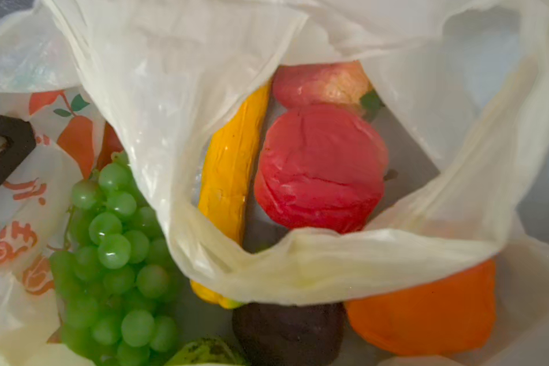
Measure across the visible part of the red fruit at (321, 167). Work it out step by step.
True size: about 6.3 cm
Edges: (259, 158), (383, 177)
Size in the image = sqrt((383 - 259)^2 + (177 - 158)^2) = 125 px
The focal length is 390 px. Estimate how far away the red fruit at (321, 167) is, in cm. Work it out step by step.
Distance = focal length * true size / size in the image = 390 * 6.3 / 125 = 19.7 cm
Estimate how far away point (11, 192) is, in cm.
20.2
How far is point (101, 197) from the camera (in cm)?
24.5
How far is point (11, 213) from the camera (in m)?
0.202
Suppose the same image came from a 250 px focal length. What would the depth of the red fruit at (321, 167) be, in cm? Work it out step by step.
Distance = focal length * true size / size in the image = 250 * 6.3 / 125 = 12.6 cm
